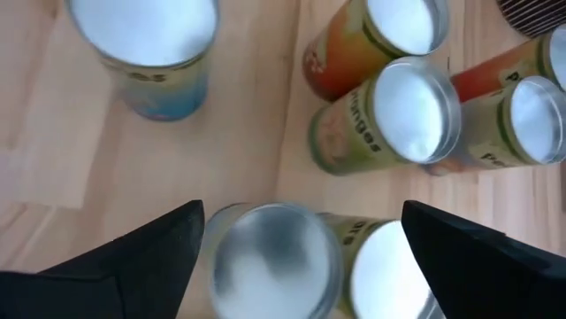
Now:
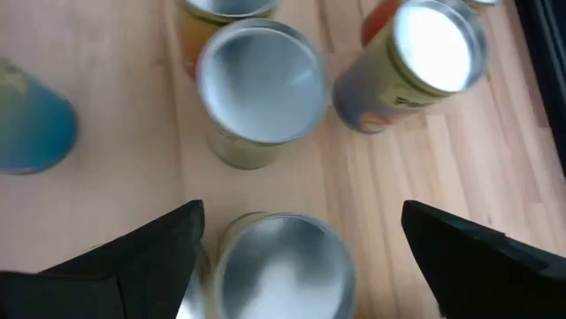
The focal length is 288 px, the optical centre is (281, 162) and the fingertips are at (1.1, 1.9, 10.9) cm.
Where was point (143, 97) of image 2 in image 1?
[264, 85]
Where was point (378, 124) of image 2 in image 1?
[448, 169]
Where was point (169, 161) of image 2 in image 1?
[271, 151]
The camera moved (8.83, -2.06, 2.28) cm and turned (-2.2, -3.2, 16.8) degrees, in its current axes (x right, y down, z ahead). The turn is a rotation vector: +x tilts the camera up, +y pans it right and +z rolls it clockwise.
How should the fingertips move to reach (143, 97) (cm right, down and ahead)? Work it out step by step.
In image 1: (264, 85)
Lens distortion: small
With the camera's turn undone = (264, 85) rotated by (2.2, 3.2, -16.8) degrees = (257, 79)
Parallax in x = 257 - 143 = 114 px
Pixels from centre = 257 - 281 = -24 px
Depth = (focal length * move right - pixels from centre * move ahead) / parallax = (288 * 8.83 - (-24) * 2.28) / 114 = (2543.04 - (-54.72)) / 114 = 2597.76 / 114 = 22.8 cm
Right of the camera = (x - centre x) * depth / focal length = (143 - 281) * 22.8 / 288 = -10.9 cm
Down from the camera = (y - centre y) * depth / focal length = (97 - 162) * 22.8 / 288 = -5.1 cm
Offset = (right, down, depth) - fingertips = (-10.9, -5.1, 22.8) - (1.1, 1.9, 10.9) = (-12.0, -7.0, 11.9) cm
Between the fingers? no
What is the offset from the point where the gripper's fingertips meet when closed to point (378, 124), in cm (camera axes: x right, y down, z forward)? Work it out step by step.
In image 1: (448, 169)
Lens distortion: small
With the camera's turn undone = (448, 169) rotated by (2.2, 3.2, -16.8) degrees = (464, 105)
Parallax in x = 464 - 378 = 86 px
Pixels from centre = 464 - 281 = 183 px
Depth = (focal length * move right - pixels from centre * move ahead) / parallax = (288 * 8.83 - 183 * 2.28) / 86 = (2543.04 - 417.24) / 86 = 2125.8 / 86 = 24.7 cm
Right of the camera = (x - centre x) * depth / focal length = (378 - 281) * 24.7 / 288 = 8.3 cm
Down from the camera = (y - centre y) * depth / focal length = (124 - 162) * 24.7 / 288 = -3.3 cm
Offset = (right, down, depth) - fingertips = (8.3, -3.3, 24.7) - (1.1, 1.9, 10.9) = (7.2, -5.2, 13.8) cm
Between the fingers? no
